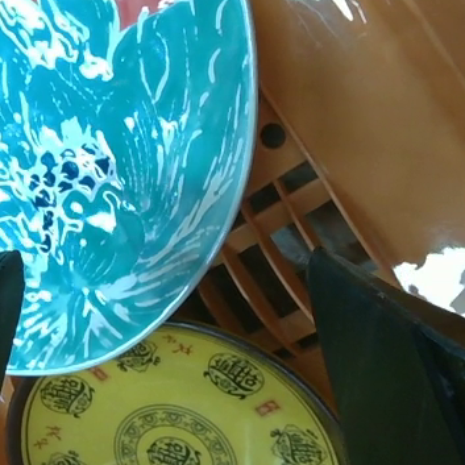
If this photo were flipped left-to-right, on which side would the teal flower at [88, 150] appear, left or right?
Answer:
right
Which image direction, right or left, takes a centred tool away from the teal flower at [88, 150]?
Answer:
right
